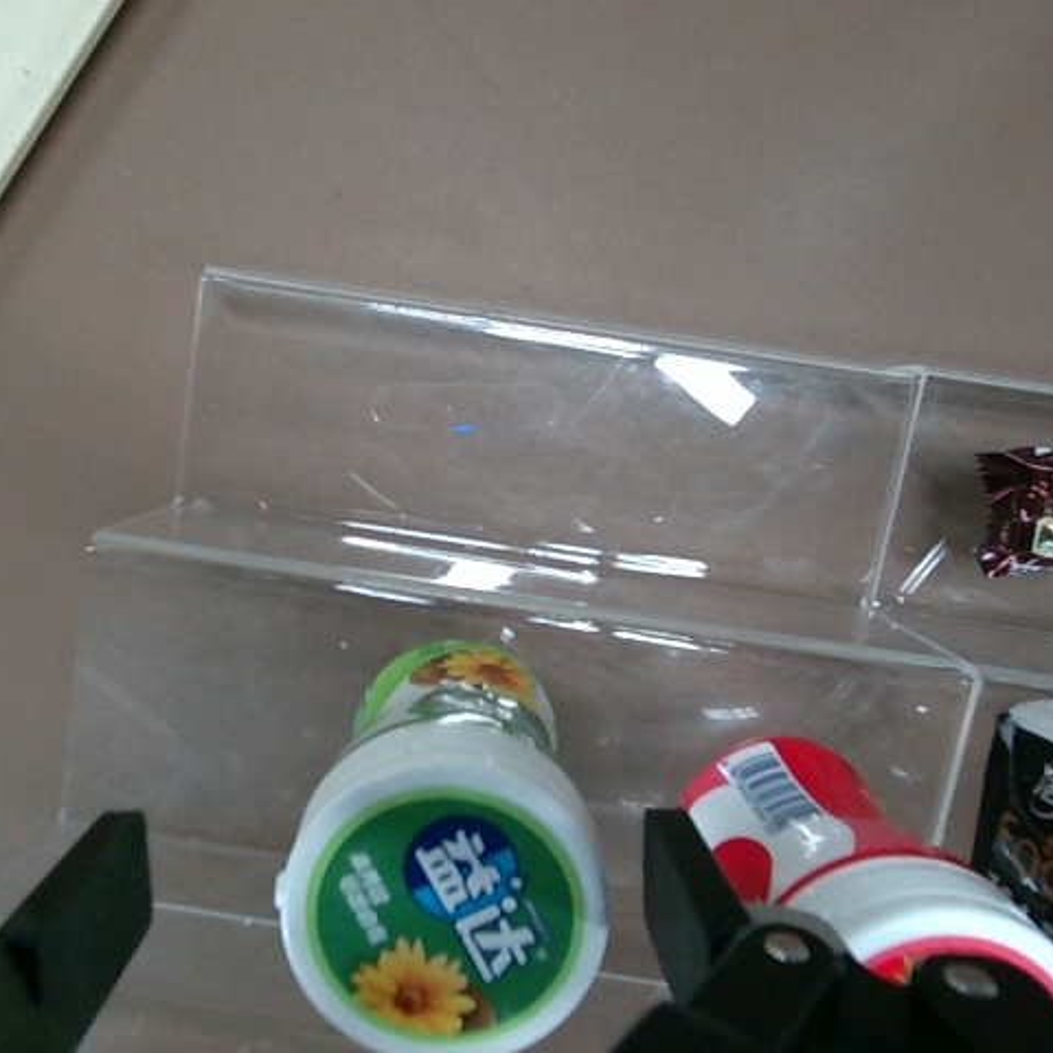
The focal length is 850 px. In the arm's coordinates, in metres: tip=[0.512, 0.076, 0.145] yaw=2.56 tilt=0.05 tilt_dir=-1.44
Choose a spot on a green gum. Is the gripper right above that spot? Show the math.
Green gum: pixel (442, 872)
Where the gripper would land: (404, 818)
Error right in the image ≈ 0.007 m
Error up in the image ≈ 0.000 m
Image right, in the arm's axes = (cos(yaw), sin(yaw)) = (cos(2.56), sin(2.56)) = (-0.836, 0.549)
Image up, in the arm's axes = (-sin(yaw), cos(yaw)) = (-0.549, -0.836)
Move = error right × image right + error up × image up = 0.007 × (-0.836, 0.549) + 0.000 × (-0.549, -0.836) = (-0.006, 0.004) m
Target = tip + move = (0.512, 0.076) + (-0.006, 0.004) = (0.506, 0.080) m
Length of the move = √((-0.006)² + 0.004²) = 0.007 m
Lined up (within 0.02 m)? 0.007 < 0.02, so yes
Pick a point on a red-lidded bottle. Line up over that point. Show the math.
Red-lidded bottle: pixel (839, 845)
Where the gripper would land: (404, 818)
Error right in the image ≈ 0.082 m
Error up in the image ≈ -0.010 m
Image right, in the arm's axes = (cos(yaw), sin(yaw)) = (cos(2.56), sin(2.56)) = (-0.836, 0.549)
Image up, in the arm's axes = (-sin(yaw), cos(yaw)) = (-0.549, -0.836)
Move = error right × image right + error up × image up = 0.082 × (-0.836, 0.549) + (-0.010) × (-0.549, -0.836) = (-0.063, 0.053) m
Target = tip + move = (0.512, 0.076) + (-0.063, 0.053) = (0.449, 0.129) m
Length of the move = √((-0.063)² + 0.053²) = 0.082 m
Lined up before the move (within 0.02 m)? 0.082 ≥ 0.02, so no
